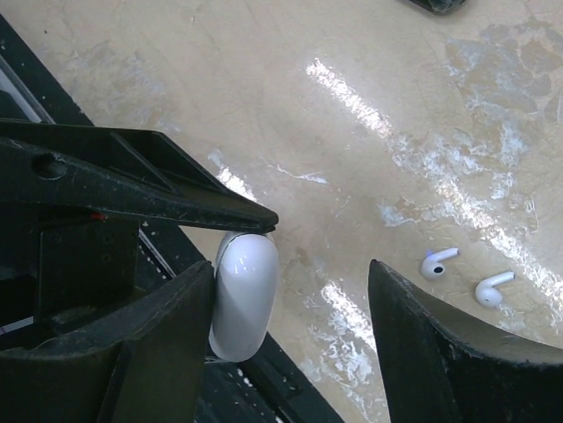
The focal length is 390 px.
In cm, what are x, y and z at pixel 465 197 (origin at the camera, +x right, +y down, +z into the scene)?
(13.7, -1.0, 28.7)

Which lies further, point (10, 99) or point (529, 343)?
point (10, 99)

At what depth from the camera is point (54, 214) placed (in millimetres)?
166

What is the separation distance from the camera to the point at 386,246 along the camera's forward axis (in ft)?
0.995

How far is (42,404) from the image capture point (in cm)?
5.2

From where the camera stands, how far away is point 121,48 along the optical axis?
400 millimetres

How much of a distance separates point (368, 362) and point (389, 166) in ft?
0.506

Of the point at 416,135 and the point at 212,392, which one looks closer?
the point at 416,135

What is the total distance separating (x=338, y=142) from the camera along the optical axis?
0.322m

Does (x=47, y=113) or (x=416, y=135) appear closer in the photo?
(x=416, y=135)

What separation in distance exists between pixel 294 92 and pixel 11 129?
0.237m

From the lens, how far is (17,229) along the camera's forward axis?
0.499 ft

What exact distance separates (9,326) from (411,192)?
10.35 inches

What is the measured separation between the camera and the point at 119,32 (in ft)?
1.320

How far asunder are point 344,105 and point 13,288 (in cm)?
25.6

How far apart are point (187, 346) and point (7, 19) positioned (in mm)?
514

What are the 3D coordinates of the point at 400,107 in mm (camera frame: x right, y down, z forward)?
(94, -82, 308)

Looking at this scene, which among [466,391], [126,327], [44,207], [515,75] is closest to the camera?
[466,391]

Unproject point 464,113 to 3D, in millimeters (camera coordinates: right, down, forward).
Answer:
(138, -74, 292)

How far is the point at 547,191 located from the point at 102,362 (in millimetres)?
303

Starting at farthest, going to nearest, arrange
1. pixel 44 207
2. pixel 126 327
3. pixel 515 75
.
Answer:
pixel 515 75, pixel 44 207, pixel 126 327

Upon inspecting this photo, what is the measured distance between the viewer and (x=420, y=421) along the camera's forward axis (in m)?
0.085

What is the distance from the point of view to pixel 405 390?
0.097 m
